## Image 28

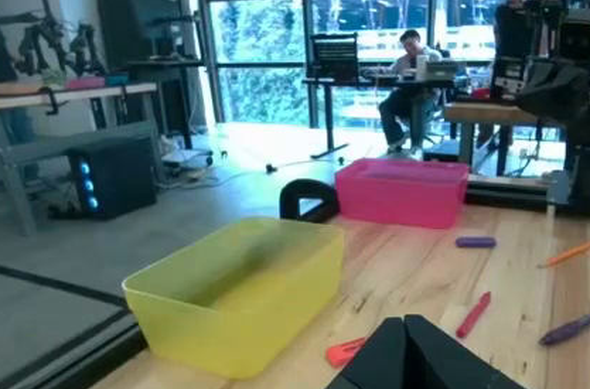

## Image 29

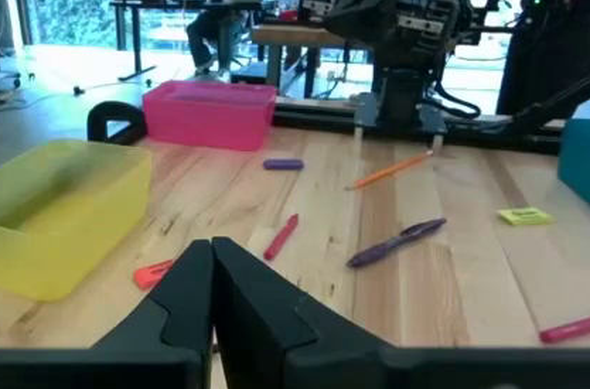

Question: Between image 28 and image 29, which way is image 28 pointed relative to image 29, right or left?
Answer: left

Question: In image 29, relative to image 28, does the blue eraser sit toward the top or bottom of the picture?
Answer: top

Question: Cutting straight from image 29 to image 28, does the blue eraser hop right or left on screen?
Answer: right

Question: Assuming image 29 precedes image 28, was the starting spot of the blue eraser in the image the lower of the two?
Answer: no

